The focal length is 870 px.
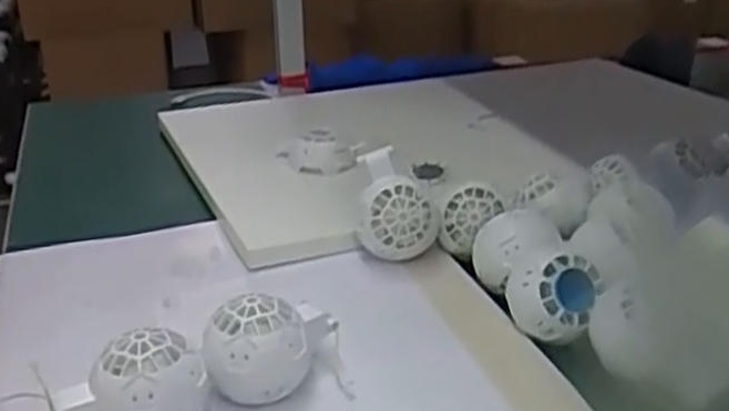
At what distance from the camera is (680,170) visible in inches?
27.10

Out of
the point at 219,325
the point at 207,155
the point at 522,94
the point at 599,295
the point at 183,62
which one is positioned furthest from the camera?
the point at 183,62

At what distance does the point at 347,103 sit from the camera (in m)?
0.955

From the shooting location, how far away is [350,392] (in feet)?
1.644

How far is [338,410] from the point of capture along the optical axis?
19.46 inches

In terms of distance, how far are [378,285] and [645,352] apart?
19.1 centimetres

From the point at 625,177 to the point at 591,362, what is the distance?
19.4 cm

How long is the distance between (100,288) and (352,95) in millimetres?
417

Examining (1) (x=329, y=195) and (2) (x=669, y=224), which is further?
(1) (x=329, y=195)

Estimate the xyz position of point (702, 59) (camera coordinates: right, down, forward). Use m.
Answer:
(0.474, -0.205, 1.226)

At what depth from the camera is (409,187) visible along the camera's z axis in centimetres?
62.3

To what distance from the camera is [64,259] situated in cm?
67.0

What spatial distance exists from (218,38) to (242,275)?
6.430 feet

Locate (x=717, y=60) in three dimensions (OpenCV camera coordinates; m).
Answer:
(0.486, -0.200, 1.206)

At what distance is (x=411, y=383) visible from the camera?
520mm

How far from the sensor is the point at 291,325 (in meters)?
0.494

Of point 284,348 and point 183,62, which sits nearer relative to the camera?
point 284,348

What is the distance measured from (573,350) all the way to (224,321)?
0.215m

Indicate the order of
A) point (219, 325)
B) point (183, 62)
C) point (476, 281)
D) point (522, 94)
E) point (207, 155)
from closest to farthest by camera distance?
point (219, 325)
point (476, 281)
point (522, 94)
point (207, 155)
point (183, 62)

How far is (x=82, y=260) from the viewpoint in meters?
0.673

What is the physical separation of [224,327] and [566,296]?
210 mm

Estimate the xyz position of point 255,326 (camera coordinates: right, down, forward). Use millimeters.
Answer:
(-61, 68, 487)

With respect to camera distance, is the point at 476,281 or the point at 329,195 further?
the point at 329,195
